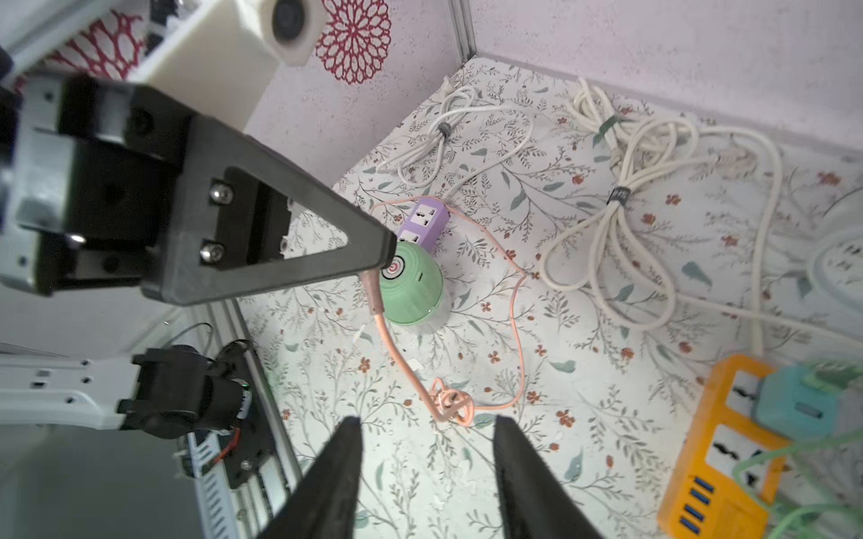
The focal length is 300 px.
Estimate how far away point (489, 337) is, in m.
0.39
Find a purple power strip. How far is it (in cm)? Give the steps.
Pixel: (422, 224)
Edge pixels: (409, 214), (441, 232)
Span in pixels = sqrt((441 - 409)^2 + (232 - 214)^2) = 37 px
True span: about 5.7 cm
Distance = focal length * true span / span in pixels = 300 * 5.7 / 37 = 46.2 cm
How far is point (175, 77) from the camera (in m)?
0.11
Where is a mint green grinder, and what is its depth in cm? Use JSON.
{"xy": [413, 289], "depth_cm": 32.8}
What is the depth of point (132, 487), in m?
0.46
